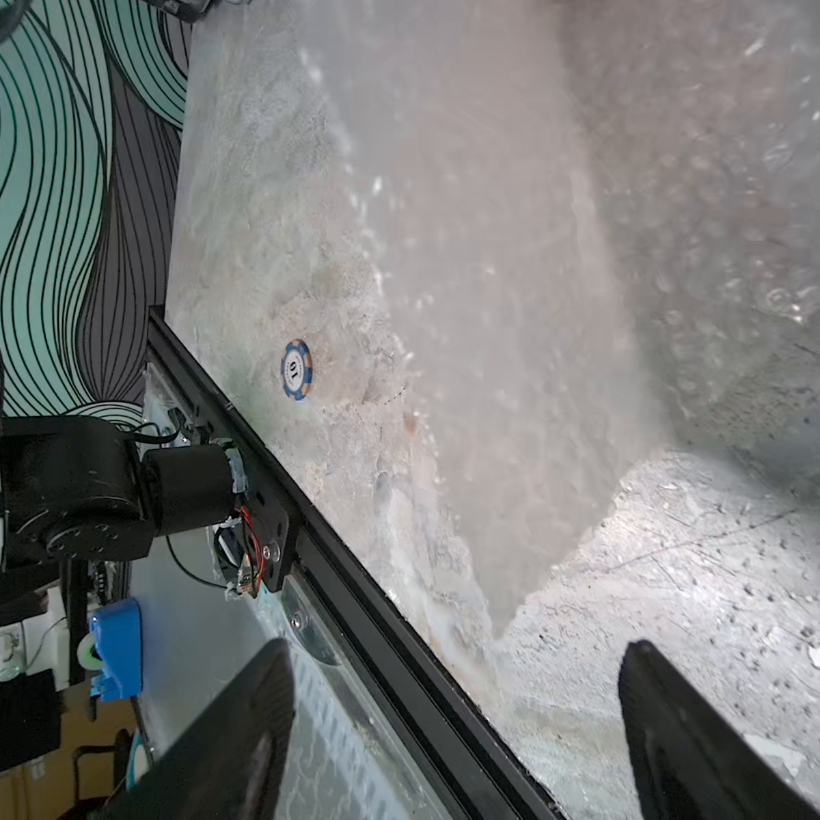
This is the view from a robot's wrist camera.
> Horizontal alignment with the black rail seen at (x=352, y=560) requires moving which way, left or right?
Left, judging by the image.
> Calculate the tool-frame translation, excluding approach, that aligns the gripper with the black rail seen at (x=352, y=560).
Move the gripper 62 mm to the left and 120 mm down.
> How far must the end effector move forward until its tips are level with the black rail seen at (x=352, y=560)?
152 mm in the pointing direction.
